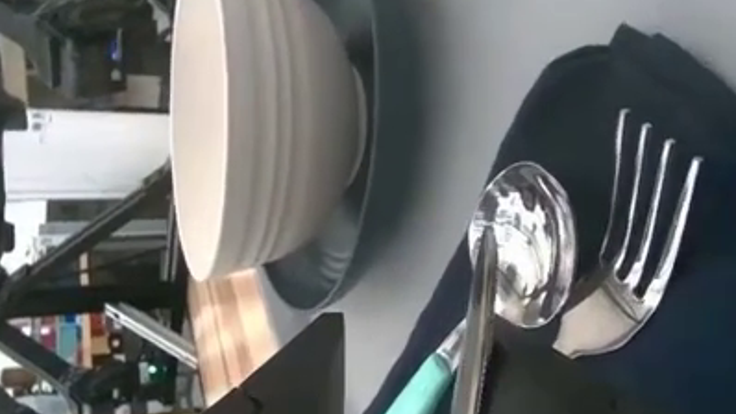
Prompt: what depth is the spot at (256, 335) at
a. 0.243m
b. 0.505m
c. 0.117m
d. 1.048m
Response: b. 0.505m

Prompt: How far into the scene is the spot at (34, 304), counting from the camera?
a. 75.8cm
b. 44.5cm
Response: a. 75.8cm

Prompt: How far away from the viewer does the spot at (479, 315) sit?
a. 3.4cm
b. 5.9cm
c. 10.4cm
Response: c. 10.4cm

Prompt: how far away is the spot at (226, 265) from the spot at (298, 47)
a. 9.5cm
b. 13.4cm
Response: a. 9.5cm

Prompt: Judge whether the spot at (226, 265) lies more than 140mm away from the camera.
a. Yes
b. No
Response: a. Yes

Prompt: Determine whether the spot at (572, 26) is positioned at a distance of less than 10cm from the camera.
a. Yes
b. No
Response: b. No

